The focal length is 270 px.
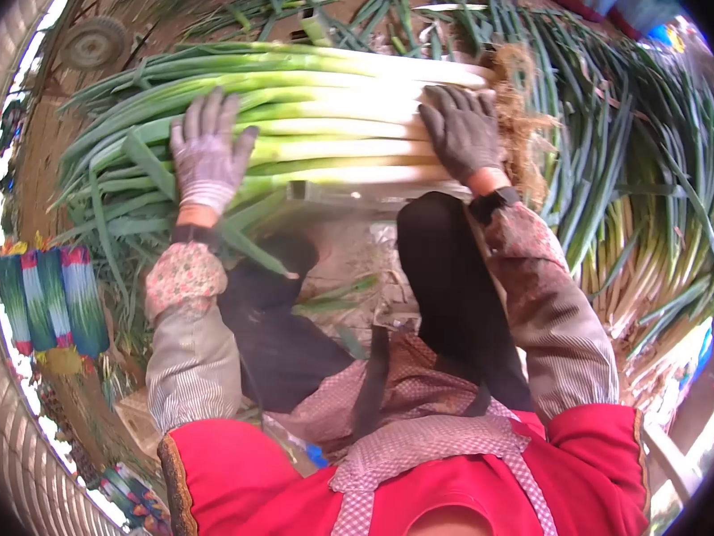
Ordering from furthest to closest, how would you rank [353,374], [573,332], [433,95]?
[353,374] → [433,95] → [573,332]

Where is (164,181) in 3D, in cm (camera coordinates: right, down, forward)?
(-26.5, -11.8, 29.6)

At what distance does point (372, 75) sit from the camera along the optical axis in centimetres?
35.0

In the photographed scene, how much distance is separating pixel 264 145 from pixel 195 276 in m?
0.19

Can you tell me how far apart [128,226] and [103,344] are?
1.58m

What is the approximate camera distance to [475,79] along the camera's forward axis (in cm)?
33.9

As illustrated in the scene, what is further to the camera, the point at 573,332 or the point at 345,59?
the point at 345,59

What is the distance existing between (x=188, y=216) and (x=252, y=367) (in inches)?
8.31

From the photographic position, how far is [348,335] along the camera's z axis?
2.647ft

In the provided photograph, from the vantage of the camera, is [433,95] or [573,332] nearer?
[573,332]

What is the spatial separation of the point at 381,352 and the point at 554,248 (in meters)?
0.30

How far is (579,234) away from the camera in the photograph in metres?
0.54

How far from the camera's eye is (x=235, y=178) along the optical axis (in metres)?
0.31

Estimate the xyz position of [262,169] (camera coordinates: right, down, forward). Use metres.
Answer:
(-0.141, -0.146, 0.373)

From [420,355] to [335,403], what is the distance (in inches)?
5.79

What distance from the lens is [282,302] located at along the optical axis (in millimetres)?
447

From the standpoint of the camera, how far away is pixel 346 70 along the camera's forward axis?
1.124ft

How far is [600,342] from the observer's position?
0.18 metres

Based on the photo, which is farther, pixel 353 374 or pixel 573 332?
pixel 353 374

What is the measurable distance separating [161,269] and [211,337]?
94 mm

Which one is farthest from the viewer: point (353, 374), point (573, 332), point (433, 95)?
point (353, 374)

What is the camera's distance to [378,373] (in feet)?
1.32

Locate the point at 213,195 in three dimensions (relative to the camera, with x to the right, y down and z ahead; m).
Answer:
(-0.175, -0.088, 0.293)
